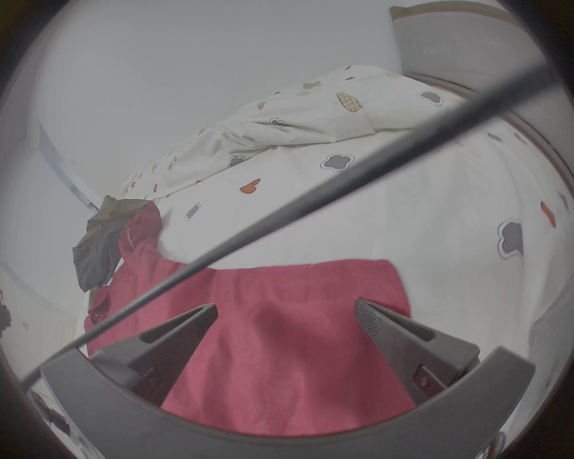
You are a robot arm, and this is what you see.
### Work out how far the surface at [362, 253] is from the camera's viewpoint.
11.5 cm

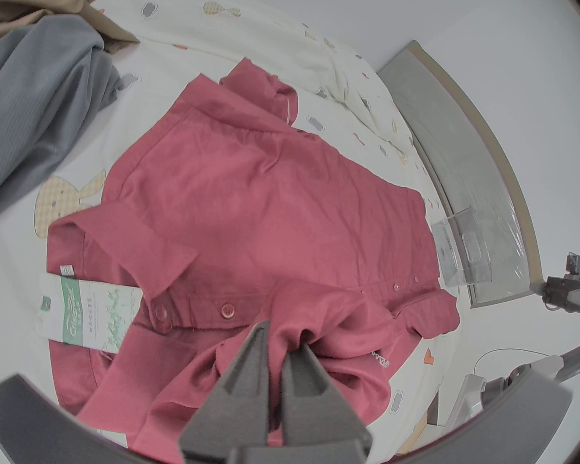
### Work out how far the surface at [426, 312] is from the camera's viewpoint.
29.9 cm

